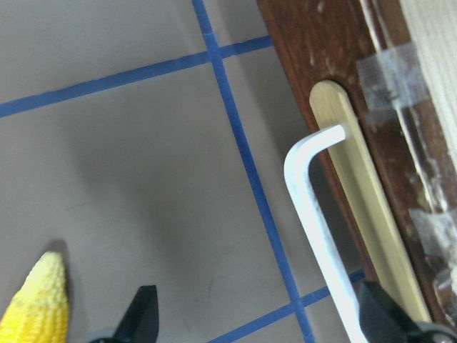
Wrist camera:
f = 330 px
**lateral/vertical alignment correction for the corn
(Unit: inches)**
5.8 inches left, 1.9 inches down

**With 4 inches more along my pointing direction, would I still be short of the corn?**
No

